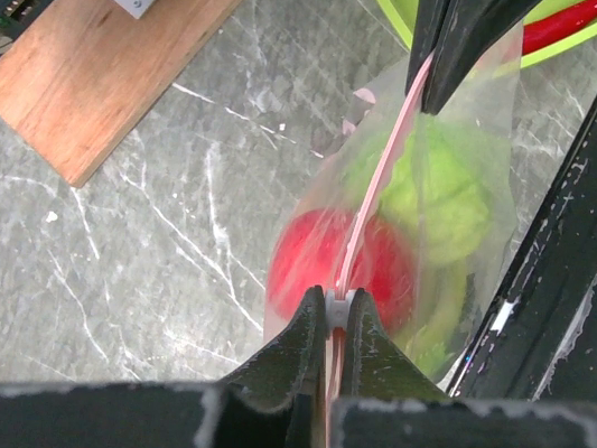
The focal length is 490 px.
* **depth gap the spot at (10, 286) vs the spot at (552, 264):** 135 mm
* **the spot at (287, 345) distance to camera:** 98 mm
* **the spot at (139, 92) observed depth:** 516 mm
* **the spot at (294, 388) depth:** 75 mm
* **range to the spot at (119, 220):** 520 mm
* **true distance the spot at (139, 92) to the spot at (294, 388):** 493 mm
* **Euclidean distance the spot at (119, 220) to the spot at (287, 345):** 459 mm
